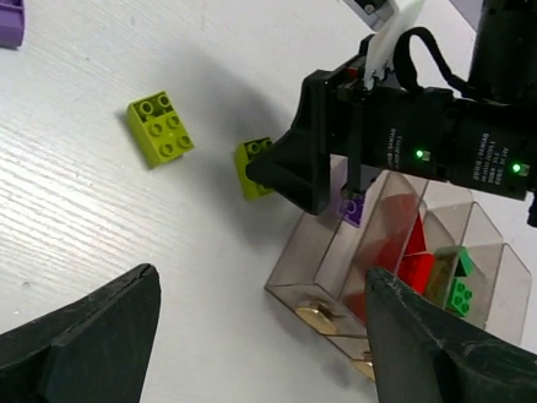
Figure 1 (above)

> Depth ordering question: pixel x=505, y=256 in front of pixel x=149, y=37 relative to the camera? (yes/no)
No.
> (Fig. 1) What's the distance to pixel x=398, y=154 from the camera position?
From the lens, pixel x=398, y=154 is about 310 millimetres away.
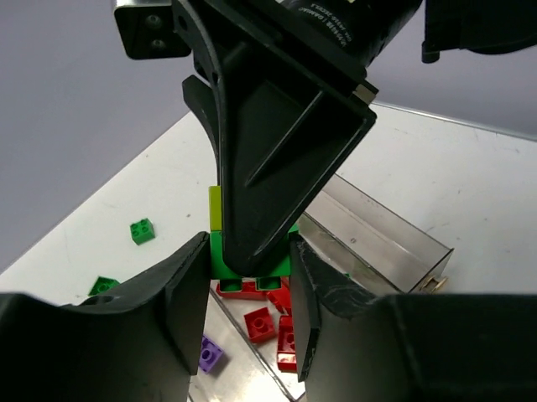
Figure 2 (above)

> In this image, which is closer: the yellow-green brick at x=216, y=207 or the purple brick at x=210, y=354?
Between the yellow-green brick at x=216, y=207 and the purple brick at x=210, y=354, the lens is nearest to the yellow-green brick.
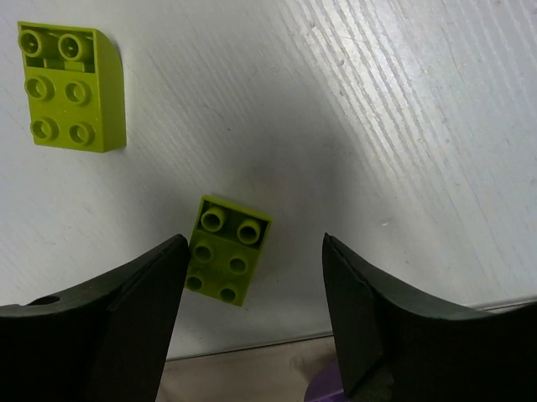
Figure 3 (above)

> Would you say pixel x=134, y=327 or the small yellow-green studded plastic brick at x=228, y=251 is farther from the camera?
Checking pixel x=134, y=327 against the small yellow-green studded plastic brick at x=228, y=251, the farther from the camera turns out to be the small yellow-green studded plastic brick at x=228, y=251.
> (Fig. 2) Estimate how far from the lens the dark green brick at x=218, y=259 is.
The camera sees the dark green brick at x=218, y=259 at a depth of 136 millimetres.
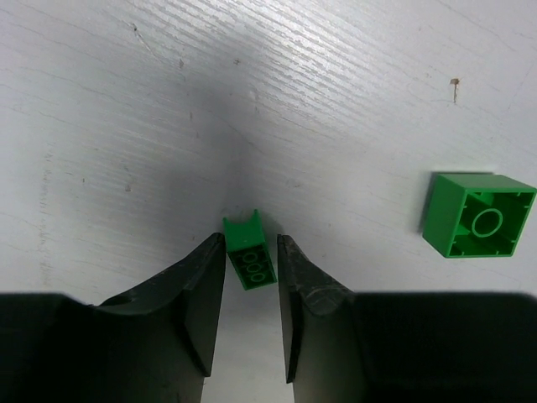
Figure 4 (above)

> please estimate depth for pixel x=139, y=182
The z-distance from the camera to pixel x=139, y=182 is 137 millimetres.
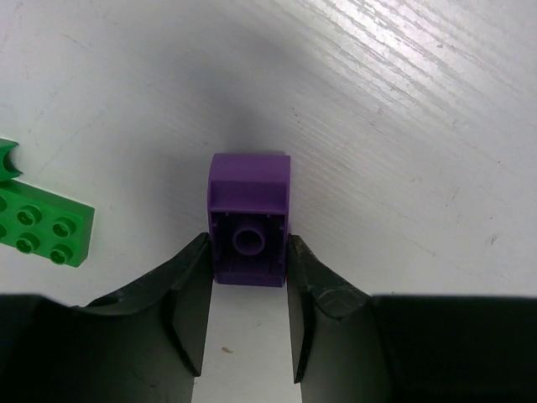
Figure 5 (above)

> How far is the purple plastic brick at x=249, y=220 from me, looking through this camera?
Measured from the camera, the purple plastic brick at x=249, y=220 is 133 millimetres away.
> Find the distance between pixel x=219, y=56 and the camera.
Seen from the camera, pixel x=219, y=56 lies at a depth of 124 millimetres.
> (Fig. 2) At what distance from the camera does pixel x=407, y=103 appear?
Looking through the camera, pixel x=407, y=103 is about 654 millimetres away.
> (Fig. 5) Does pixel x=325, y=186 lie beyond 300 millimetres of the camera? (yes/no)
No.
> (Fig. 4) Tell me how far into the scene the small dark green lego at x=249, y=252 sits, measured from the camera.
The small dark green lego at x=249, y=252 sits 137 millimetres from the camera.
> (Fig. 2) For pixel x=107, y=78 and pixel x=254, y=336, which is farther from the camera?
When pixel x=107, y=78 and pixel x=254, y=336 are compared by camera distance, the farther is pixel x=107, y=78.
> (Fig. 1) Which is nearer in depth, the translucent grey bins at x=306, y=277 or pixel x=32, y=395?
Comparing how far the translucent grey bins at x=306, y=277 and pixel x=32, y=395 are from the camera, the nearer is pixel x=32, y=395.
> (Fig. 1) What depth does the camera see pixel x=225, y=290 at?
Pixel x=225, y=290 has a depth from the camera of 384 millimetres.
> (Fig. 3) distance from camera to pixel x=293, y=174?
The camera is separated from pixel x=293, y=174 by 148 millimetres.
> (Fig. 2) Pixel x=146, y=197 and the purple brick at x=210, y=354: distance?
Between pixel x=146, y=197 and the purple brick at x=210, y=354, the distance is 329 millimetres.
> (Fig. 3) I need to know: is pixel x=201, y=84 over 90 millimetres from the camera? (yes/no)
Yes.
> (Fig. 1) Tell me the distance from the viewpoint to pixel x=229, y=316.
The photo places pixel x=229, y=316 at a depth of 383 millimetres.
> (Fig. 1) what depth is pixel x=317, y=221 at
Pixel x=317, y=221 has a depth from the camera of 438 millimetres.
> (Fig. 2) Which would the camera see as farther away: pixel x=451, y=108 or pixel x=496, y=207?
Between pixel x=451, y=108 and pixel x=496, y=207, the greater distance from the camera belongs to pixel x=451, y=108.
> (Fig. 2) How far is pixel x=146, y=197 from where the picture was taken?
The scene depth at pixel x=146, y=197 is 606 millimetres.
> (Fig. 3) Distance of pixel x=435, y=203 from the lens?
Along the camera's viewing axis, pixel x=435, y=203 is 146 millimetres out.
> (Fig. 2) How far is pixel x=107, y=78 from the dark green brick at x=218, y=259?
Pixel x=107, y=78 and the dark green brick at x=218, y=259 sit about 571 millimetres from each other.
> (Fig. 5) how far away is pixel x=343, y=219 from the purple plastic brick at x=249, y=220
The 3D distance between the purple plastic brick at x=249, y=220 and pixel x=343, y=219 comes to 46 millimetres.
